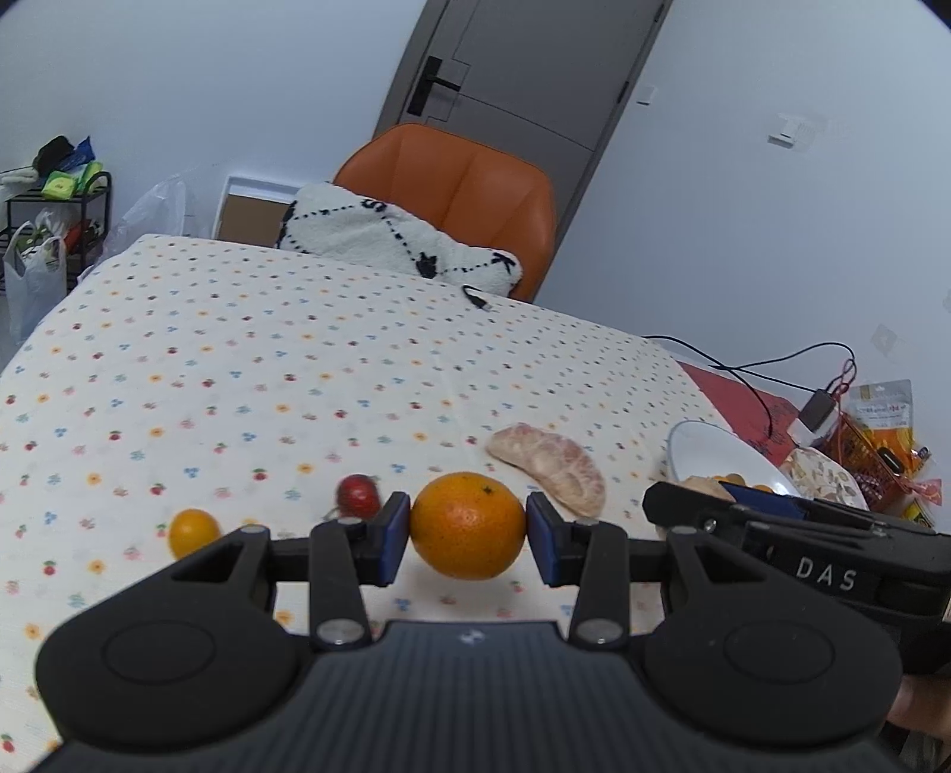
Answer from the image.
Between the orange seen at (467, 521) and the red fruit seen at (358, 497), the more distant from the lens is the red fruit.
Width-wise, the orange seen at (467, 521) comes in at 4 cm.
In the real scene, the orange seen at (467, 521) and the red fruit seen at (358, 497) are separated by 9 cm, point to point.
